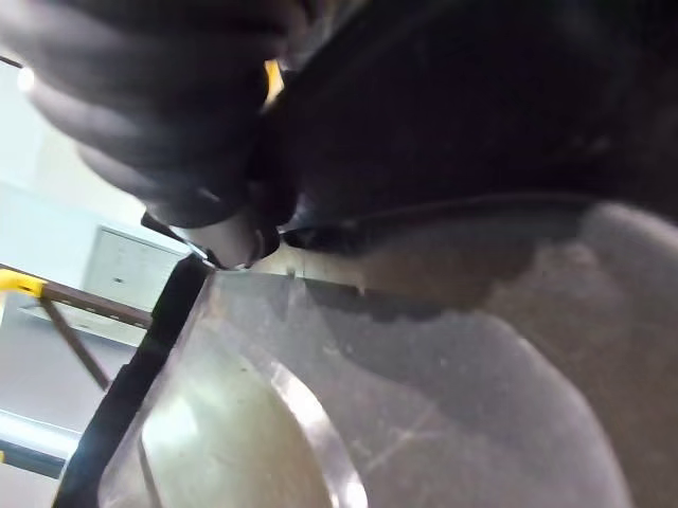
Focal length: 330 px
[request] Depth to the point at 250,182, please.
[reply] 84 millimeters
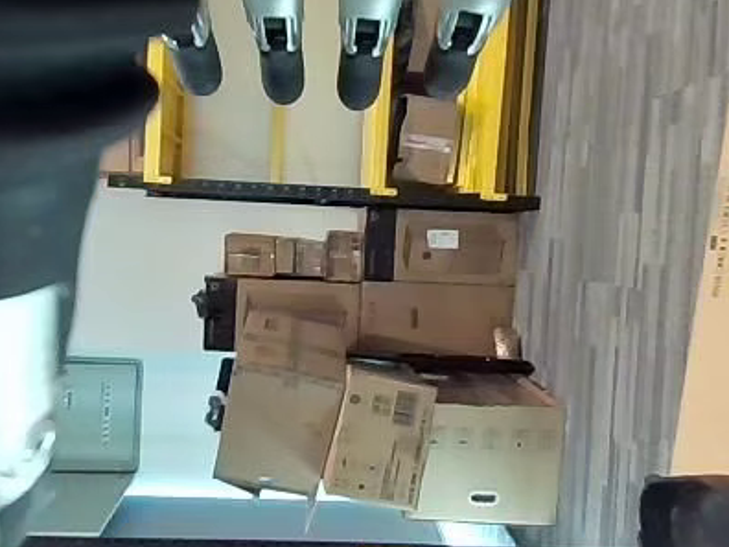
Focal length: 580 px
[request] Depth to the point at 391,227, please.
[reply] 1780 millimeters
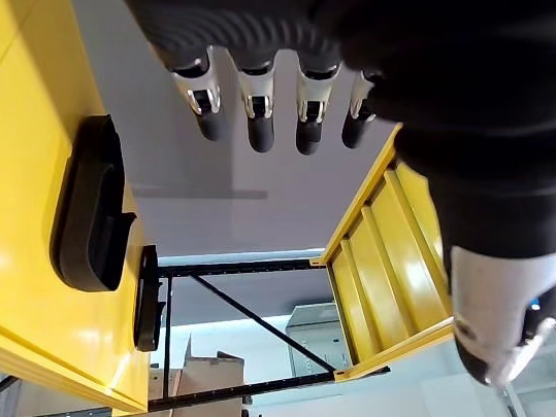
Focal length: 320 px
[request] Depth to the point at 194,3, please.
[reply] 71 millimeters
